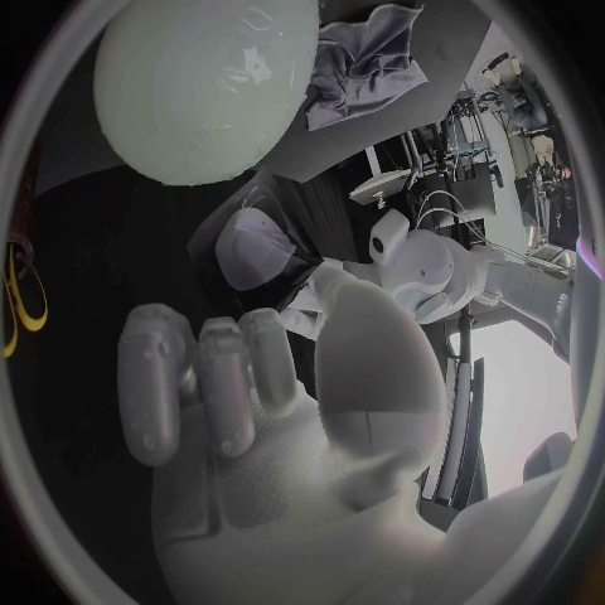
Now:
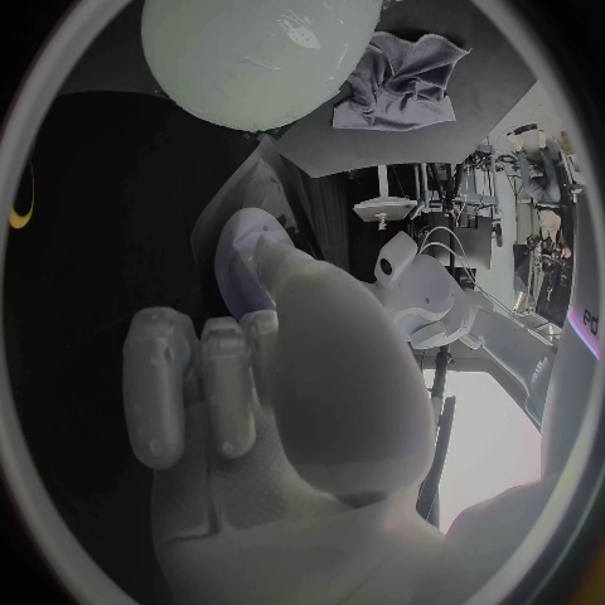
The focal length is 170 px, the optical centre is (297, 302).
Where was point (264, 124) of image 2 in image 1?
[237, 171]
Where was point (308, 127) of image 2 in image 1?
[286, 139]
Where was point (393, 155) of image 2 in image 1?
[375, 135]
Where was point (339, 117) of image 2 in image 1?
[313, 119]
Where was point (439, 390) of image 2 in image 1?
[466, 354]
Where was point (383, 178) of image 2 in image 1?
[373, 158]
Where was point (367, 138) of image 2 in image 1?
[345, 128]
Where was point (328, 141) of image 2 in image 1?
[309, 145]
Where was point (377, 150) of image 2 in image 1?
[358, 136]
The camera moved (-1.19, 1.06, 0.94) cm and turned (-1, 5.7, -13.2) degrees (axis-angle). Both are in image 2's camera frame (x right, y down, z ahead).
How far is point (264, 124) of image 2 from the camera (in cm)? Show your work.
In image 1: (237, 171)
Lens distortion: too large to triangulate
Depth: about 9.4 cm
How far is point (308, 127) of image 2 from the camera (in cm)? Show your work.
In image 1: (286, 139)
Lens distortion: small
Without the rotation = (286, 139) rotated by (1, -5.7, 13.2) degrees = (307, 133)
Shift in y = 133 - 127 = 6 px, too small to triangulate
Depth: about 32.8 cm
